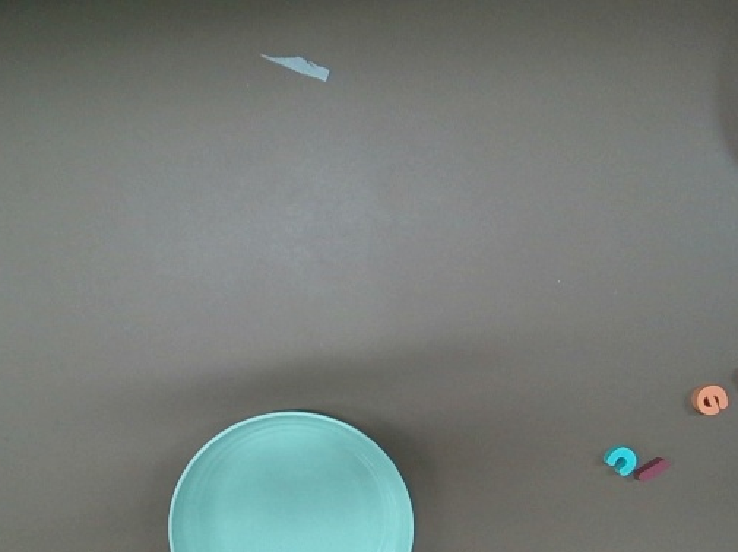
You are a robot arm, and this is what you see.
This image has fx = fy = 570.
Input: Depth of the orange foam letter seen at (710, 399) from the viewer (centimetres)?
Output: It's 46.9 cm away.
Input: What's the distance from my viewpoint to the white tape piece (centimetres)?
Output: It's about 43.7 cm away.
